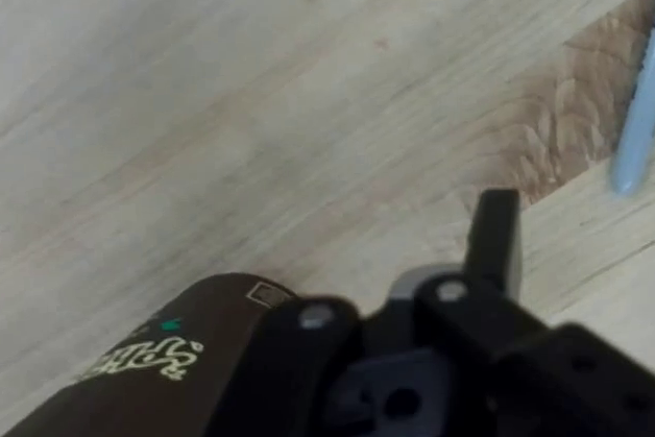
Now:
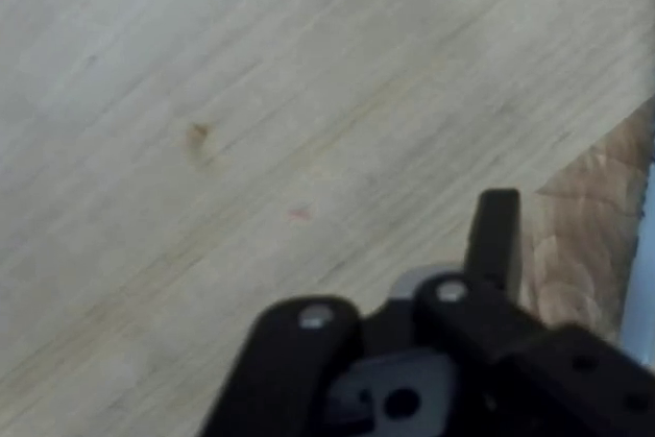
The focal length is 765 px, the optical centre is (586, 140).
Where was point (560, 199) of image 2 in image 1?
[580, 51]
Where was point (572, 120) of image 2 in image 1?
out of view
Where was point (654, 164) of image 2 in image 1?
[654, 29]
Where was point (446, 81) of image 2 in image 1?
out of view
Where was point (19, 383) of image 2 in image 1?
[155, 155]
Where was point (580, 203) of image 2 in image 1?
[595, 56]
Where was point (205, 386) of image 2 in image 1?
[298, 170]
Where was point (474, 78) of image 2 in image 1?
out of view
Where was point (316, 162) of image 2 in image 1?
[397, 4]
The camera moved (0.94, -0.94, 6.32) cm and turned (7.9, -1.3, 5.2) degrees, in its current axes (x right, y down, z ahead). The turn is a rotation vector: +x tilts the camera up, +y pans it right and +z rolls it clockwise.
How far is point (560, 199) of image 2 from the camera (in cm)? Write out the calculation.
Match in image 1: (580, 51)
Lens distortion: small
Corrected for the turn = (580, 51) rotated by (-7.9, 1.3, -5.2) degrees = (594, 157)
Parallax in y = 157 - 199 = -42 px
Pixels from centre = 157 - 140 = 17 px
Depth = (focal length * move down - pixels from centre * move ahead) / parallax = (765 * (-0.94) - 17 * 6.32) / (-42) = (-719.1 - 107.44) / (-42) = -826.54 / (-42) = 19.7 cm
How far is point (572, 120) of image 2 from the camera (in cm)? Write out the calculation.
Match in image 1: out of view, so can't triangulate
Estimated depth ~ 19.2 cm
